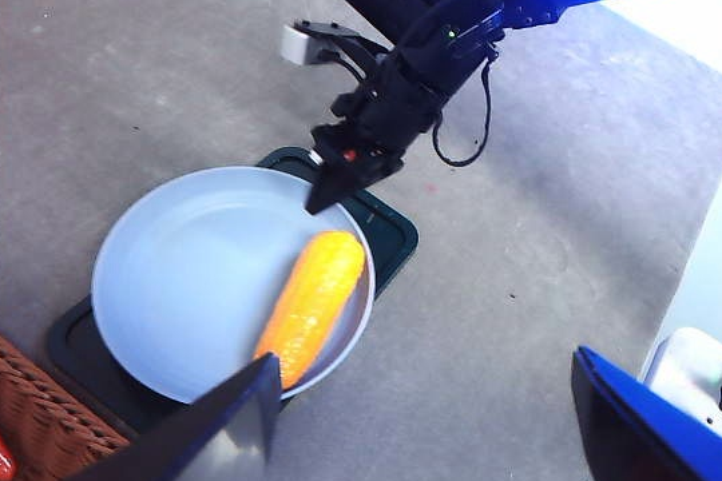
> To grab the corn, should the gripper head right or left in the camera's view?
left
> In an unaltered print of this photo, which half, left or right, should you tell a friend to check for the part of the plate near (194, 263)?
left
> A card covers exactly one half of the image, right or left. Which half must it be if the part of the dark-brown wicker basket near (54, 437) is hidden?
left
